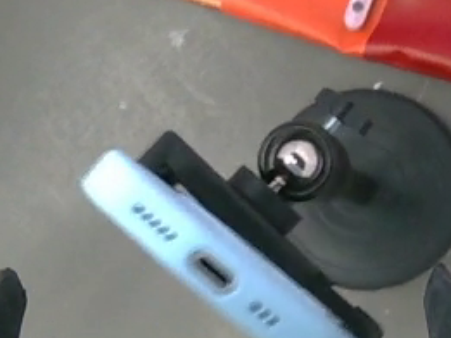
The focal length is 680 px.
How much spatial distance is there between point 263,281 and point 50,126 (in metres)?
0.36

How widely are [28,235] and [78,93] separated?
10.0 cm

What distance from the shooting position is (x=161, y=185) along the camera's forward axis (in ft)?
0.44

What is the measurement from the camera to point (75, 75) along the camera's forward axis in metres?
0.45

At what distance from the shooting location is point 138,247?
16.79 inches

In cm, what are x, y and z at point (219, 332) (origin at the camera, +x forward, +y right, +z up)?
(40.5, -0.3, -9.8)

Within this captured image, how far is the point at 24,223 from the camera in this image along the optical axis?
17.92 inches

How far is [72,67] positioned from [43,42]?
29mm

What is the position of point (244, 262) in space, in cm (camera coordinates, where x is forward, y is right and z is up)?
(12.6, 0.4, -1.8)

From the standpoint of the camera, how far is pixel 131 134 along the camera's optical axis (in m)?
0.43

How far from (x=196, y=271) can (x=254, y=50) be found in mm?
299

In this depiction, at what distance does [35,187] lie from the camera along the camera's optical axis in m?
0.46

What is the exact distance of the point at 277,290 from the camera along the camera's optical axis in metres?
0.12

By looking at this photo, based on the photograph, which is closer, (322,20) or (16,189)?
(322,20)

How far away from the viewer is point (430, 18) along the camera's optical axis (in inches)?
14.51

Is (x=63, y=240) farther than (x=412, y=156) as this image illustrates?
Yes

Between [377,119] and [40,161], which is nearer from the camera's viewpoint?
[377,119]
